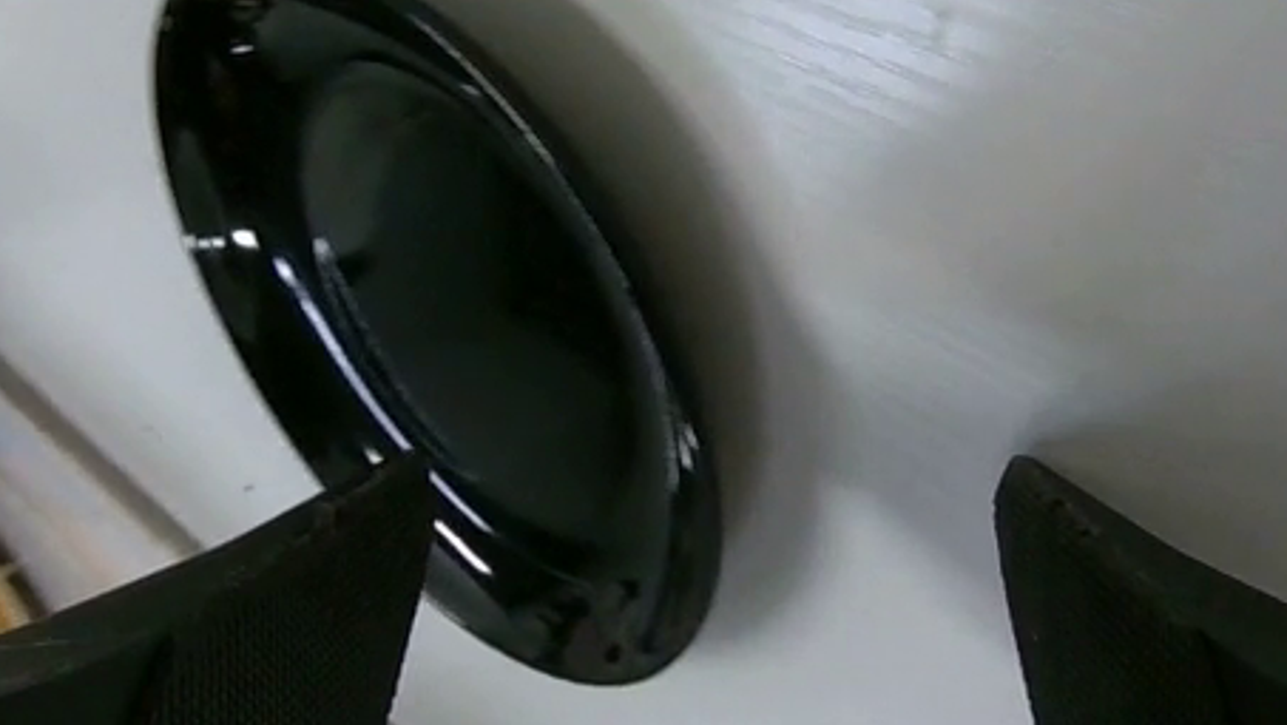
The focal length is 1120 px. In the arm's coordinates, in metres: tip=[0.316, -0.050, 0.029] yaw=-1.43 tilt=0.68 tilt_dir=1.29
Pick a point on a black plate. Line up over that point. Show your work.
Black plate: at (421, 280)
Going straight down, the gripper lands at: (815, 391)
Error right in the image ≈ -0.084 m
Error up in the image ≈ -0.009 m, ignoring height (the point only appears above the landing spot because of the viewpoint)
Image right, in the arm's axes = (cos(yaw), sin(yaw)) = (cos(-1.43), sin(-1.43)) = (0.140, -0.990)
Image up, in the arm's axes = (-sin(yaw), cos(yaw)) = (0.990, 0.140)
Move = error right * image right + error up * image up = -0.084 * (0.140, -0.990) + (-0.009) * (0.990, 0.140) = (-0.021, 0.082) m
Target = tip + move = (0.316, -0.050) + (-0.021, 0.082) = (0.295, 0.032) m
Distance to move = sqrt((-0.021)^2 + 0.082^2) = 0.085 m
Already lined up (within 0.02 m)? 0.085 >= 0.02, so no
